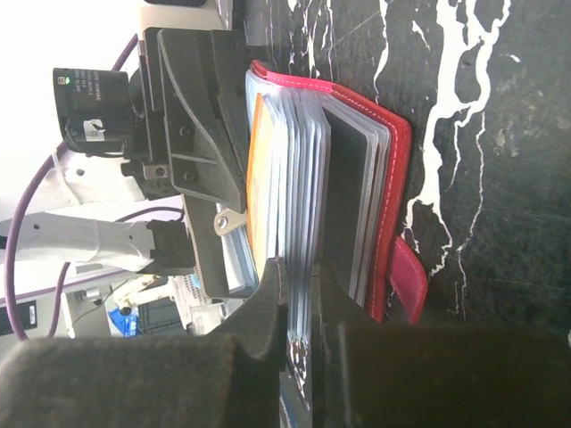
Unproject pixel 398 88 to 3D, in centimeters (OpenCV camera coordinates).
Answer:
(3.7, -4.1, 12.5)

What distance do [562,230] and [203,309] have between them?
3.782ft

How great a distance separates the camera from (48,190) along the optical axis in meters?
0.37

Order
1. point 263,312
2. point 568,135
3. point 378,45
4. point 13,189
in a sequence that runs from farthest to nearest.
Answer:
point 13,189 > point 378,45 > point 263,312 > point 568,135

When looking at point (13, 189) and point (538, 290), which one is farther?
point (13, 189)

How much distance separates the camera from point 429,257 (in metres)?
0.12

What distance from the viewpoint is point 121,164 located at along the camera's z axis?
370mm

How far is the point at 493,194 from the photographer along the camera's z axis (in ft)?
0.30

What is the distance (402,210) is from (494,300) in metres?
0.05

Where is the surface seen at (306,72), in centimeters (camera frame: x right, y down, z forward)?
(1.1, -7.3, 19.9)

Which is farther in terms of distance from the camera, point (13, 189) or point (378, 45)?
point (13, 189)

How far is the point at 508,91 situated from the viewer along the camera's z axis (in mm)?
84

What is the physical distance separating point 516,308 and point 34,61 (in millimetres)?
836

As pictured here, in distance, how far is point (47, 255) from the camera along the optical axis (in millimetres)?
491

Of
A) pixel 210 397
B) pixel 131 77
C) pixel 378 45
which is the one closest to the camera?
pixel 210 397

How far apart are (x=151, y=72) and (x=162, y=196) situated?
7.51 inches

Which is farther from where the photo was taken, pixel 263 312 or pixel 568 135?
pixel 263 312

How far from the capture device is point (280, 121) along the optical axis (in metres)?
0.14

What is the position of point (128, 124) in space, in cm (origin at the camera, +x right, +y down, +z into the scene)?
(-12.6, -7.2, 31.9)

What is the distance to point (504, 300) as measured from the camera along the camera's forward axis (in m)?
0.10

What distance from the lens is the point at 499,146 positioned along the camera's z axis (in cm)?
8.9

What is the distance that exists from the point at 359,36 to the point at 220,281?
0.807 feet

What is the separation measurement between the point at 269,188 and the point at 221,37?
14.6 centimetres
